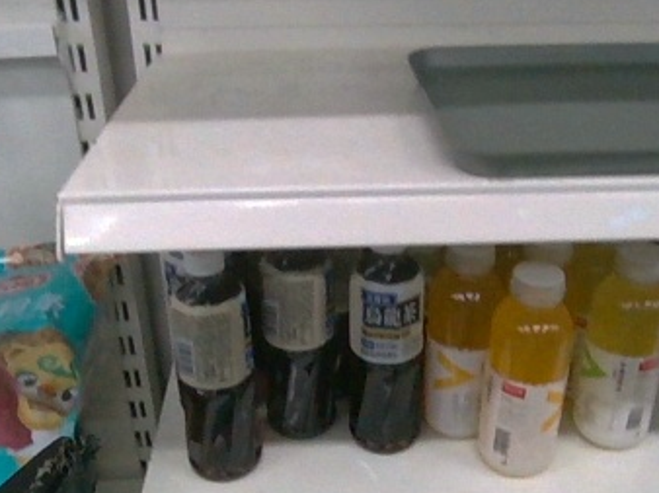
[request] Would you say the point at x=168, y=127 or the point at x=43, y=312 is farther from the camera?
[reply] the point at x=43, y=312
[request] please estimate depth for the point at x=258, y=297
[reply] 66.0 cm
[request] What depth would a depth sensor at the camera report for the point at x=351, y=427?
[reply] 70.5 cm
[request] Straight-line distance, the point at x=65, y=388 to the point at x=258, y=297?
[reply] 17.5 cm
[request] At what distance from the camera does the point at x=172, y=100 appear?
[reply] 63.4 cm
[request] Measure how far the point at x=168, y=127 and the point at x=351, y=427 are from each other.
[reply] 31.2 cm
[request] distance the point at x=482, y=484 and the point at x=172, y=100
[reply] 40.7 cm
